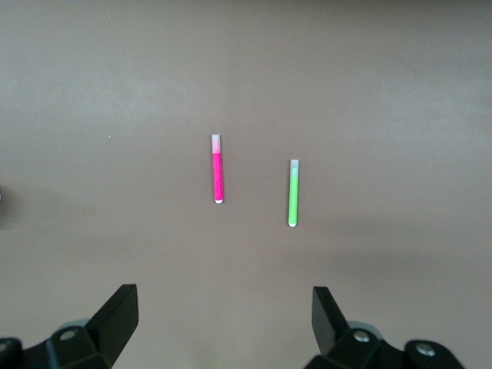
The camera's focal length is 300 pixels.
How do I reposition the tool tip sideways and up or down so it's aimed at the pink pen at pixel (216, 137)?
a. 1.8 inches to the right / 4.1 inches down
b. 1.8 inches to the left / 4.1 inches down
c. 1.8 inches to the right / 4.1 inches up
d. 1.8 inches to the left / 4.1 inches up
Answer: d. 1.8 inches to the left / 4.1 inches up
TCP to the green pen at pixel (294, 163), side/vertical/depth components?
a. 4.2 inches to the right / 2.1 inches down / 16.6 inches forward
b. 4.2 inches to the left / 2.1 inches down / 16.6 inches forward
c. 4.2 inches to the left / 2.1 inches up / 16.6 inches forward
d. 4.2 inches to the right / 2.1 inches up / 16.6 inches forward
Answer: d. 4.2 inches to the right / 2.1 inches up / 16.6 inches forward
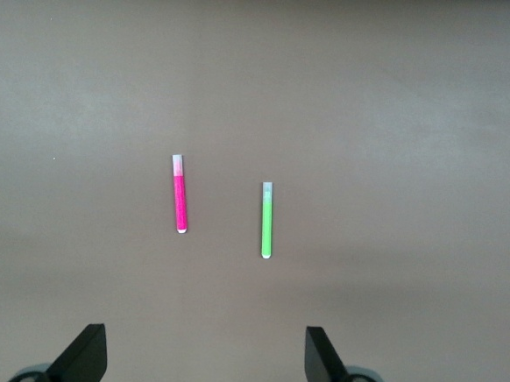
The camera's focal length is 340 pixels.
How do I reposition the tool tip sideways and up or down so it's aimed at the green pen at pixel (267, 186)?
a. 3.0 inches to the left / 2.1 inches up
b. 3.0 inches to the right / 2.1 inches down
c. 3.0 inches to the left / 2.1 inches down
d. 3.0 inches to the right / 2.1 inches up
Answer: d. 3.0 inches to the right / 2.1 inches up
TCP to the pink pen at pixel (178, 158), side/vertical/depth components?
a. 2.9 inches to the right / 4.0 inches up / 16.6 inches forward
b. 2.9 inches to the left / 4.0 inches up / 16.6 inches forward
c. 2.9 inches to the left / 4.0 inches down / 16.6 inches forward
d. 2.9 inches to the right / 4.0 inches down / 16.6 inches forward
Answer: b. 2.9 inches to the left / 4.0 inches up / 16.6 inches forward
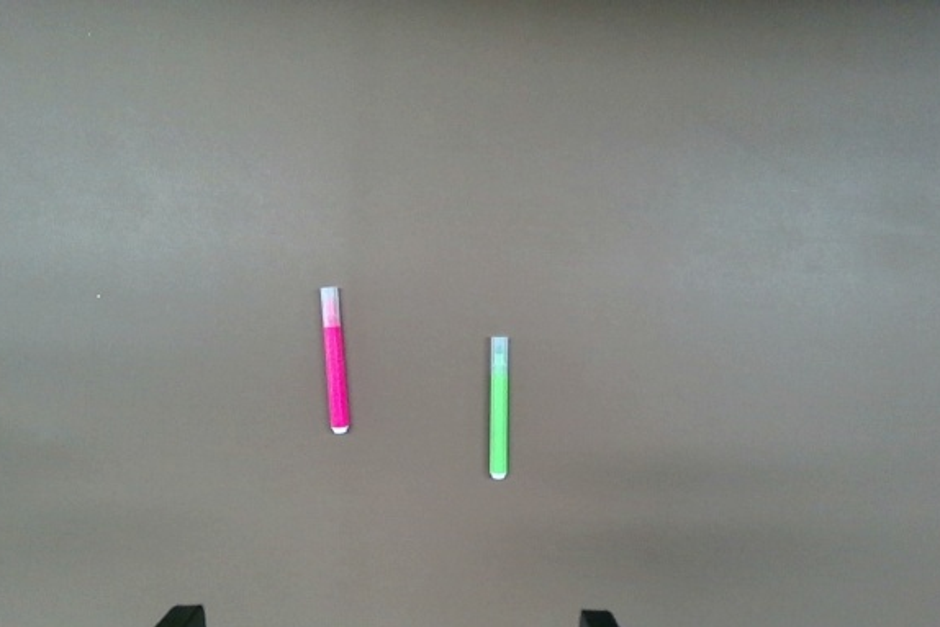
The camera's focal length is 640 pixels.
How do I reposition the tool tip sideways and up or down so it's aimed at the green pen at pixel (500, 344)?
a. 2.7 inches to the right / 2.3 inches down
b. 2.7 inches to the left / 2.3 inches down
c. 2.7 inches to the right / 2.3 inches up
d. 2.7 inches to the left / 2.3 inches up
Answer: c. 2.7 inches to the right / 2.3 inches up
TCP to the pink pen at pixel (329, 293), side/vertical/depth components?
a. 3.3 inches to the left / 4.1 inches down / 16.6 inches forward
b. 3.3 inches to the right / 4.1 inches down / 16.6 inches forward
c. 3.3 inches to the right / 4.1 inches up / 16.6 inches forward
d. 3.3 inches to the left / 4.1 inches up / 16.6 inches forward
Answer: d. 3.3 inches to the left / 4.1 inches up / 16.6 inches forward
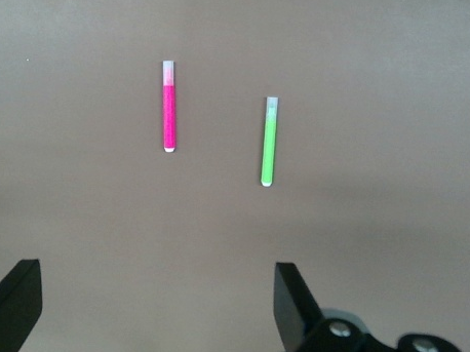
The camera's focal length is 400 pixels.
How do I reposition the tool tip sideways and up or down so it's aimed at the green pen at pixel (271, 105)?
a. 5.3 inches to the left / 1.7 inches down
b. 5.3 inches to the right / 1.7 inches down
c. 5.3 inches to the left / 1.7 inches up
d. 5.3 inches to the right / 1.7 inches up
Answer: d. 5.3 inches to the right / 1.7 inches up
